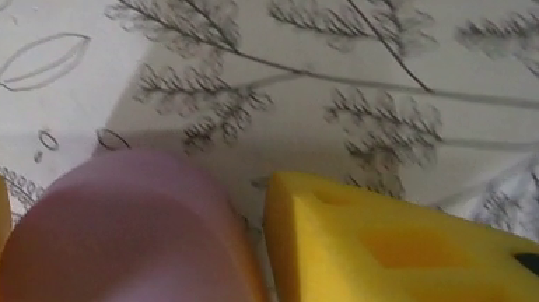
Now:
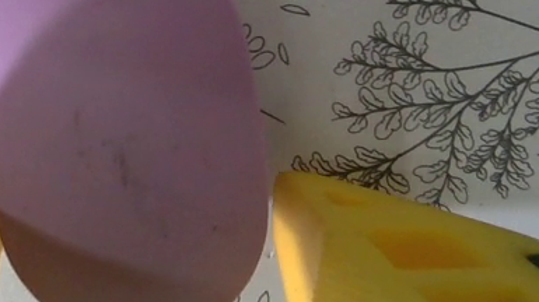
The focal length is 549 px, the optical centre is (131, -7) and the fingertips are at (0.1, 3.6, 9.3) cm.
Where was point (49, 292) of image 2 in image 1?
out of view
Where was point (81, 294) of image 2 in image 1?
out of view
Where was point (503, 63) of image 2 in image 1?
[482, 186]
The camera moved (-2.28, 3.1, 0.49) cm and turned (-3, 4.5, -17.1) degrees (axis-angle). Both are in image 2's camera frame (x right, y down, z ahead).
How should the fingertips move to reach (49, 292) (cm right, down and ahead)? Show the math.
Same point in image 1: out of view, so can't triangulate
Depth ≈ 8.4 cm
Right of the camera = (x − centre x) × depth / focal length = (49 − 131) × 8.4 / 549 = -1.3 cm
Down from the camera = (y − centre y) × depth / focal length = (292 − (-7)) × 8.4 / 549 = 4.6 cm
From the fingertips = (right, down, depth) − fingertips = (-1.3, 4.6, 8.4) − (0.1, 3.6, 9.3) = (-1.4, 1.0, -0.9) cm
If I closed now, would that point be between the fingertips? yes
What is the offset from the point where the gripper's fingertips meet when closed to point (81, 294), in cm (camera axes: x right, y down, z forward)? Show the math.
Same point in image 1: out of view, so can't triangulate
Depth ≈ 8.3 cm
Right of the camera = (x − centre x) × depth / focal length = (81 − 131) × 8.3 / 549 = -0.8 cm
Down from the camera = (y − centre y) × depth / focal length = (294 − (-7)) × 8.3 / 549 = 4.6 cm
From the fingertips = (right, down, depth) − fingertips = (-0.8, 4.6, 8.3) − (0.1, 3.6, 9.3) = (-0.9, 1.0, -1.0) cm
If I closed now, would that point be between the fingertips? yes
